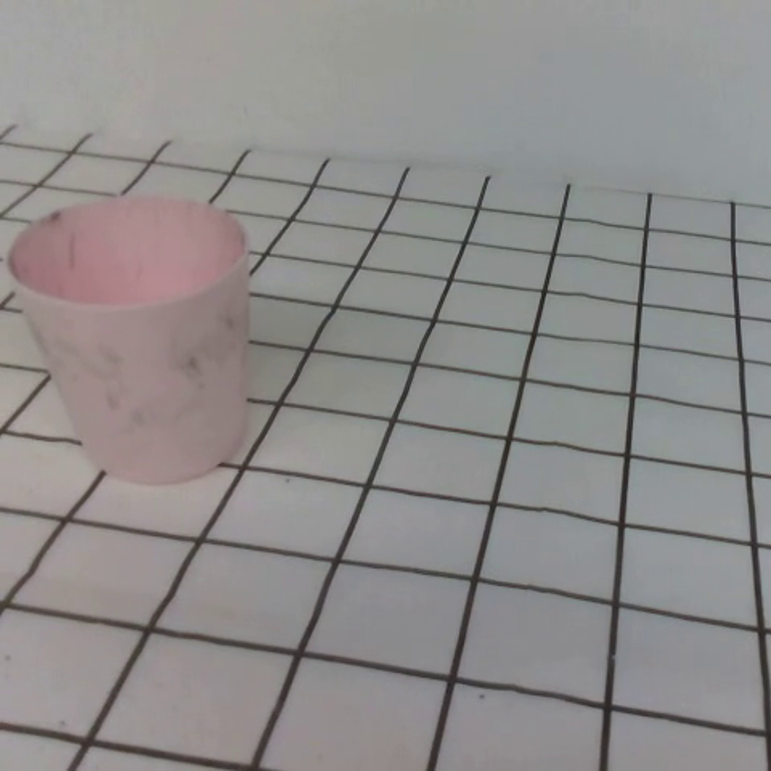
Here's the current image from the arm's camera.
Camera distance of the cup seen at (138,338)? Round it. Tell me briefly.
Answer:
In this image, the depth of the cup seen at (138,338) is roughly 0.30 meters.
